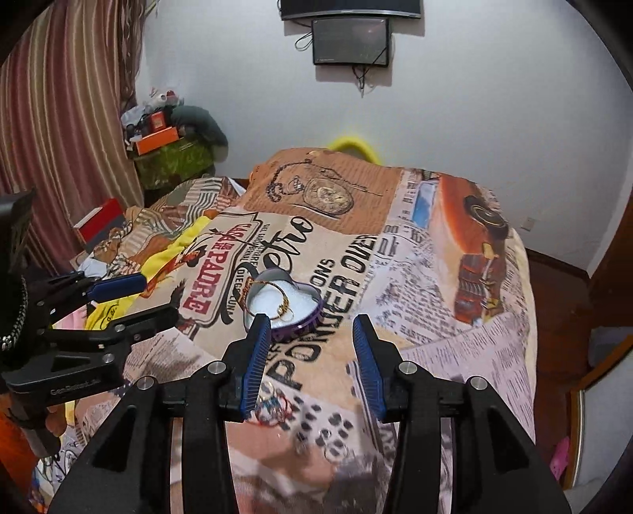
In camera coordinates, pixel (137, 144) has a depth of 43.0 inches.
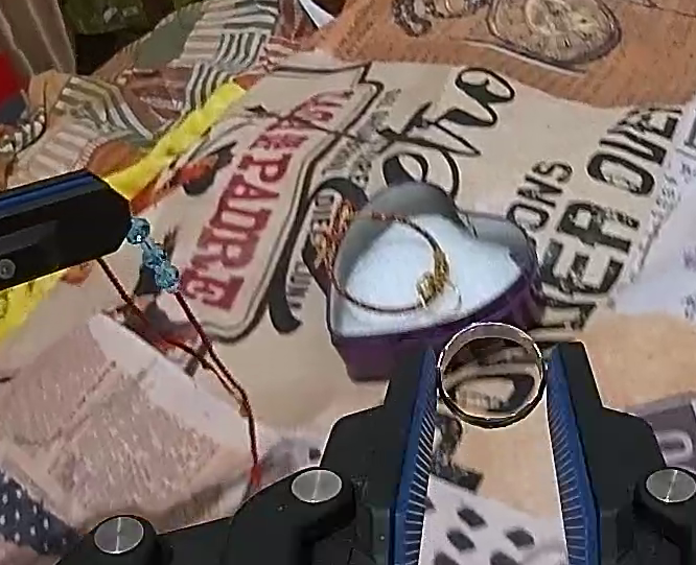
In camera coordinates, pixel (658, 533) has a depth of 2.7 inches.
